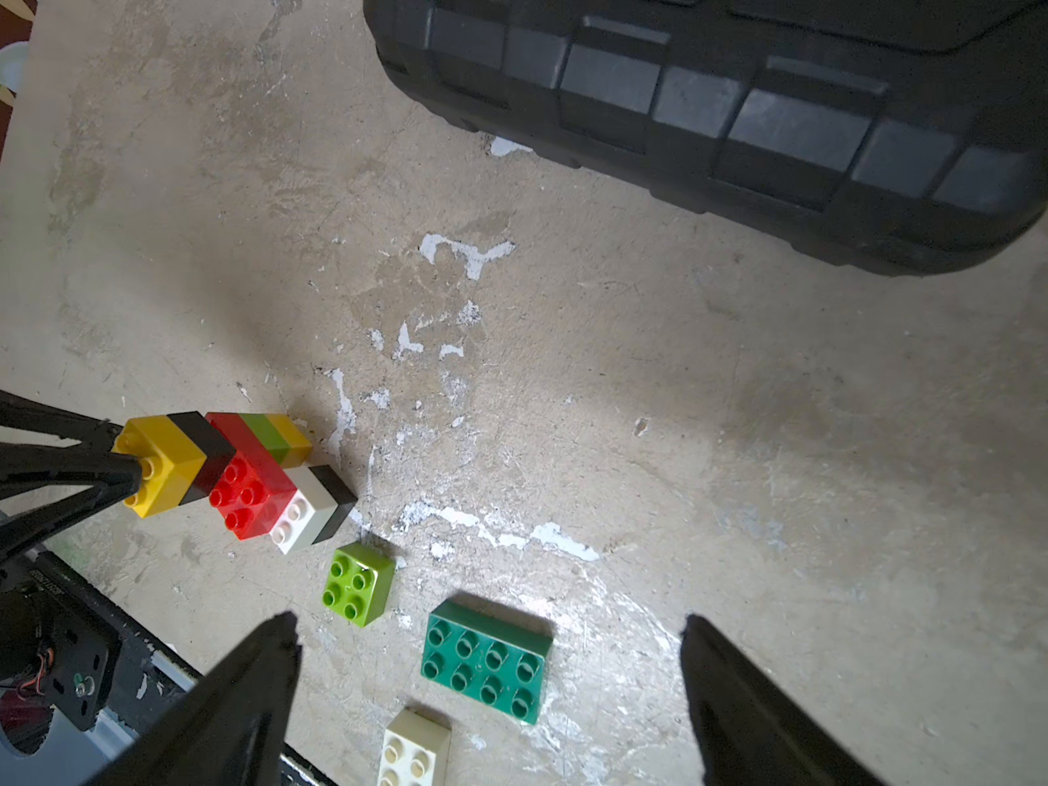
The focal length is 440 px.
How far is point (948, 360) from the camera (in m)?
0.18
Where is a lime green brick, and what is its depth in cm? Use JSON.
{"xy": [362, 571], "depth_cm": 24.9}
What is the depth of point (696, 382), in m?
0.21
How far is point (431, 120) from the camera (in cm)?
27.7
